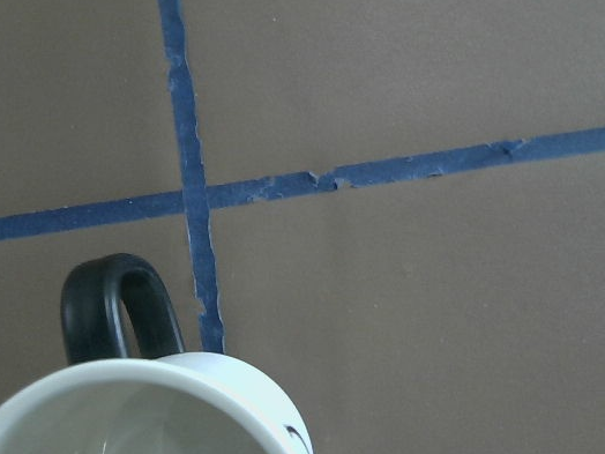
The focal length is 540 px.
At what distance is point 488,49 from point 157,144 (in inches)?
5.62

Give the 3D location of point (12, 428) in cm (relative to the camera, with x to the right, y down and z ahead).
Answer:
(-8.5, 5.9, 15.1)

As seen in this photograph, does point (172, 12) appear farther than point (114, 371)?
Yes

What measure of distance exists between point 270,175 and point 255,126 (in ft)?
0.071

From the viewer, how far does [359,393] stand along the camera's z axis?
0.207 meters

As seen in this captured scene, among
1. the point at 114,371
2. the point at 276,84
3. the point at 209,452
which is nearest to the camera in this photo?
the point at 114,371

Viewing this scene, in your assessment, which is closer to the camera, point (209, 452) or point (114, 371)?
point (114, 371)

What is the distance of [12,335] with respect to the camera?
213 millimetres

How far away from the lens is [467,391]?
0.207 meters

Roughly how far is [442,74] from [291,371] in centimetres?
13.5

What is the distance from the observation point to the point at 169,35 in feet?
0.755

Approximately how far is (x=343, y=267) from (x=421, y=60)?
92 mm

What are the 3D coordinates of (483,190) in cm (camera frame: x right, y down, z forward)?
(7.2, -1.5, 21.8)

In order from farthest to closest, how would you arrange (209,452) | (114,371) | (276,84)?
(276,84)
(209,452)
(114,371)

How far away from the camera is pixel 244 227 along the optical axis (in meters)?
0.217

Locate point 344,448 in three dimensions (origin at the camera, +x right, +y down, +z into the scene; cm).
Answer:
(1.6, 8.5, 20.4)

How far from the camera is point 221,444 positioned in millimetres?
203

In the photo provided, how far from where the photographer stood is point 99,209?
0.220 metres

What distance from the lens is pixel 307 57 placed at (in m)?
0.227

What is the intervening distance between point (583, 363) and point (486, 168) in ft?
0.275

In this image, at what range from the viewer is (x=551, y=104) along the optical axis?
0.222m

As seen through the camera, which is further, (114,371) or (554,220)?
(554,220)

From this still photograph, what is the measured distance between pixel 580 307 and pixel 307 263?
10.7cm
